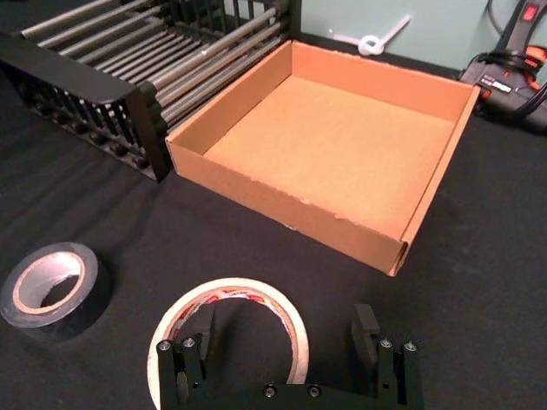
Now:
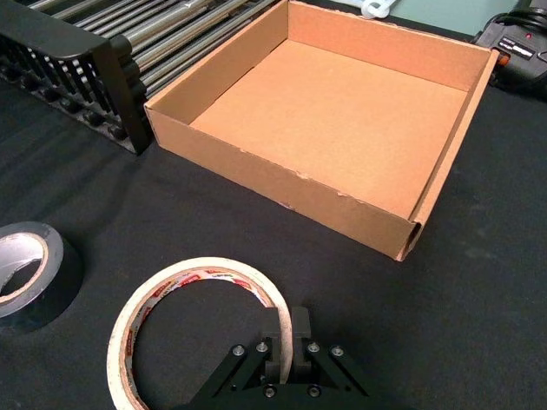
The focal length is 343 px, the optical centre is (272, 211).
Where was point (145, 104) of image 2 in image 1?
[166, 138]
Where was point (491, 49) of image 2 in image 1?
[474, 86]
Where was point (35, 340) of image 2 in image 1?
[72, 346]
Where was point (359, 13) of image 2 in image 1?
[356, 51]
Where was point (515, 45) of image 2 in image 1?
[495, 81]
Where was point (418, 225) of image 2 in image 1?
[405, 244]
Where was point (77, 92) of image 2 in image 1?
[105, 126]
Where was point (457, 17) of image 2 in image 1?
[445, 54]
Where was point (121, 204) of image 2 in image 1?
[144, 226]
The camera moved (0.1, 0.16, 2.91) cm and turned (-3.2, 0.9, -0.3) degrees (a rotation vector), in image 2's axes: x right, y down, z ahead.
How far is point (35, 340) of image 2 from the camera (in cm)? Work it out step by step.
Match in image 1: (72, 346)
Lens distortion: small
With the camera's turn undone = (72, 346) rotated by (3.2, -0.9, 0.3) degrees = (68, 324)
Shift in x = 68 − 35 = 33 px
Pixels from centre = 68 − 272 = -204 px
Depth = (focal length × move right − pixels from centre × move ahead) / shift = (343 × 0.1 − (-204) × 2.91) / 33 = (34.3 − (-593.64)) / 33 = 627.94 / 33 = 19.0 cm
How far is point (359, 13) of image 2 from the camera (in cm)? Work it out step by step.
Match in image 1: (356, 51)
Lens distortion: small
With the camera's turn undone = (356, 51) rotated by (3.2, -0.9, 0.3) degrees = (354, 28)
Shift in y = 28 − 13 = 15 px
Pixels from centre = 28 − 211 = -183 px
Depth = (focal length × move down − pixels from centre × move ahead) / shift = (343 × 0.16 − (-183) × 2.91) / 15 = (54.88 − (-532.53)) / 15 = 587.41 / 15 = 39.2 cm
